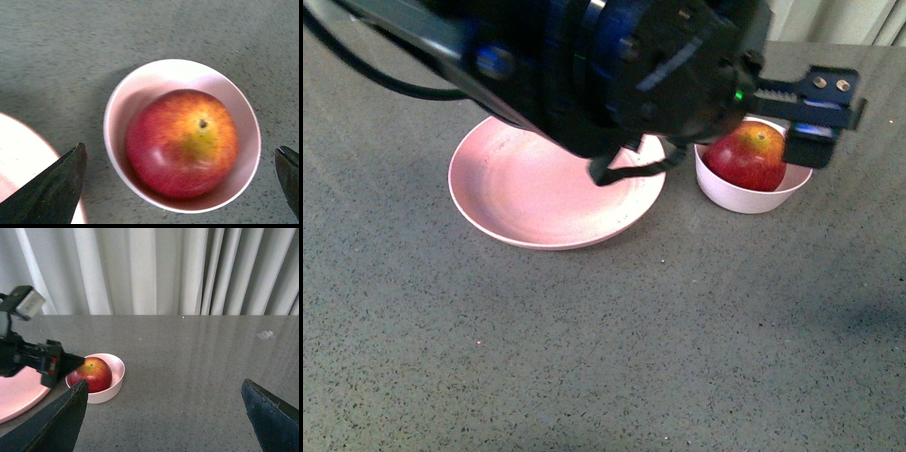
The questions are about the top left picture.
Question: How far is the bowl located at column 131, row 98 from me, looking through this camera (mm)?
Answer: Roughly 187 mm.

Question: For my lab report, what is the width of the bowl located at column 131, row 98 (mm)?
Answer: The bowl located at column 131, row 98: about 115 mm.

Question: Give me the range from the camera to the apple located at column 181, row 142. Report lengths in mm.
Answer: It's about 139 mm away.

